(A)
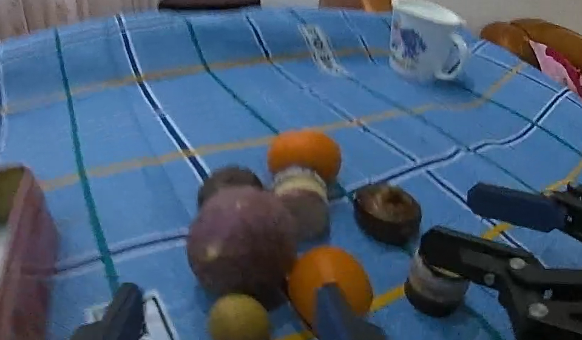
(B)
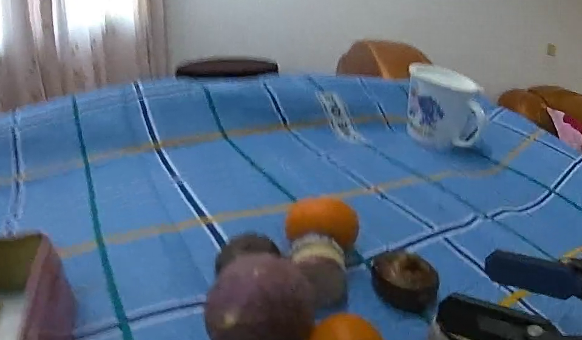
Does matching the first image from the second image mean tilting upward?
no
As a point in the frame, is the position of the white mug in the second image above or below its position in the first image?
below
